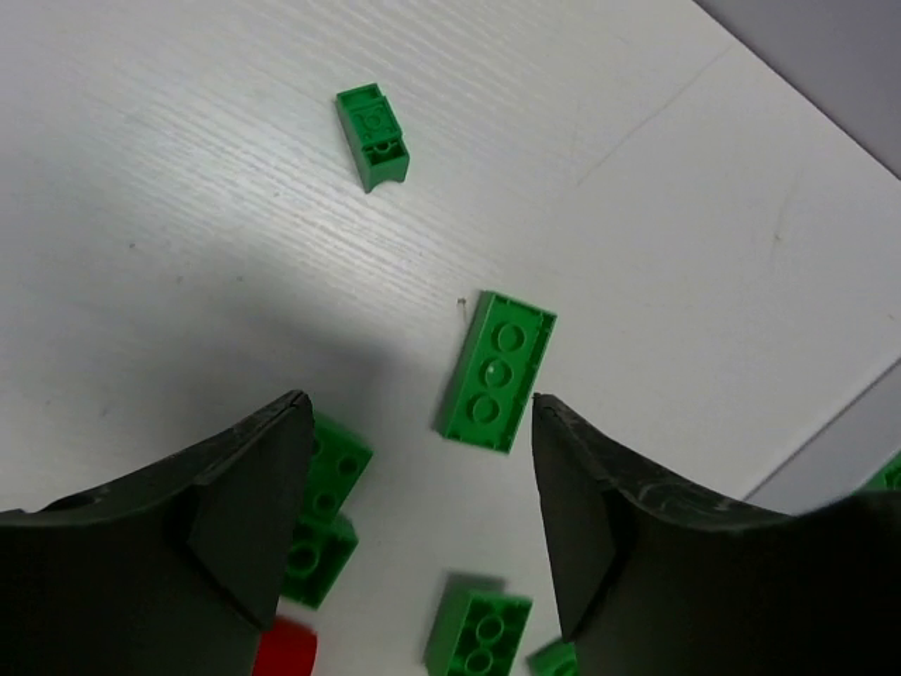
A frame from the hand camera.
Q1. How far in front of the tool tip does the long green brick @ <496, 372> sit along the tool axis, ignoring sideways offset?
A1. approx. 5.7 centimetres

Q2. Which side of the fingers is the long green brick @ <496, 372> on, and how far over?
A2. 2.9 centimetres right

